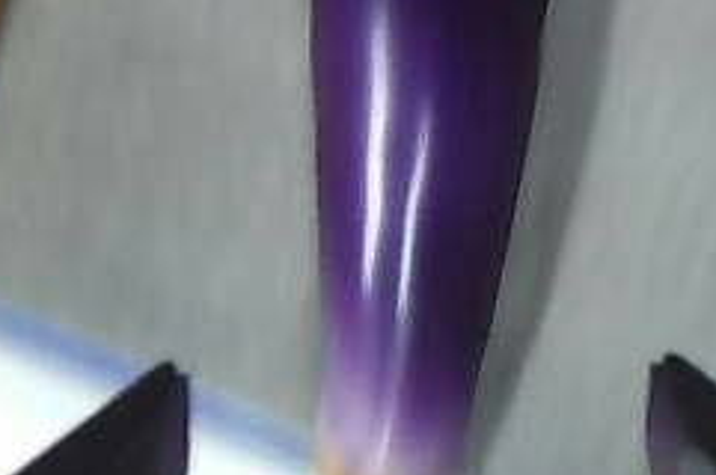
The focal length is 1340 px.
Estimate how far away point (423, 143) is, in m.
0.258
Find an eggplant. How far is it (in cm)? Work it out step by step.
Pixel: (429, 90)
Edges: (314, 114), (531, 126)
Span in the image = √((531 − 314)² + (126 − 114)²) = 217 px
Actual span ≈ 4.4 cm
Depth = focal length × actual span ÷ span in the image = 1340 × 4.4 ÷ 217 = 27.2 cm
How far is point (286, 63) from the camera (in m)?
0.320
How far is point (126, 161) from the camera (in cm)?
33.7
